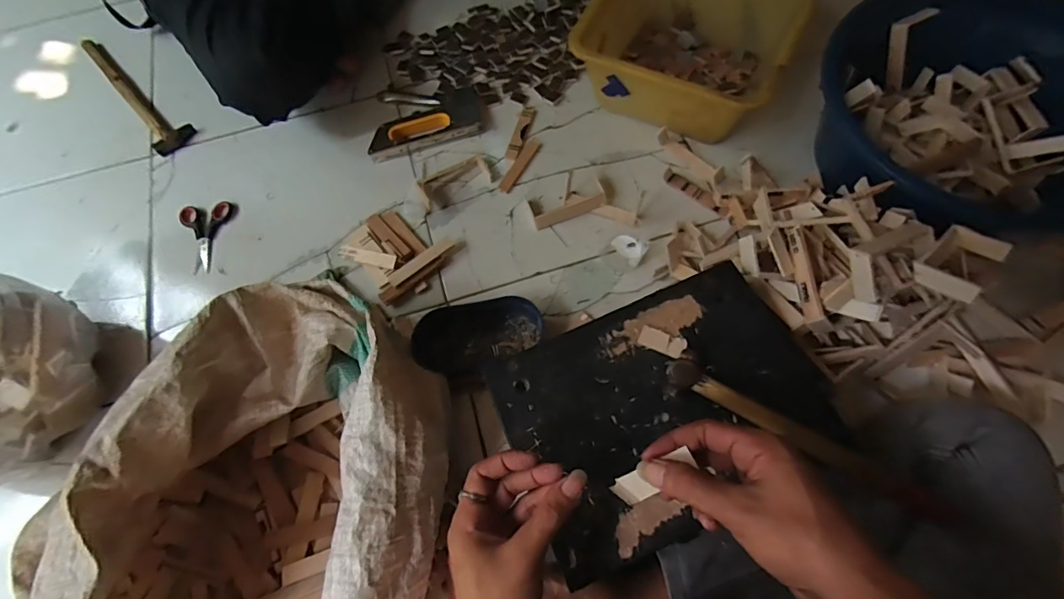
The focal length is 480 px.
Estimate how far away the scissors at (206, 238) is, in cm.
70.1
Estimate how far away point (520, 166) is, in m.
0.707
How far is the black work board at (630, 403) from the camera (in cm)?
45.0
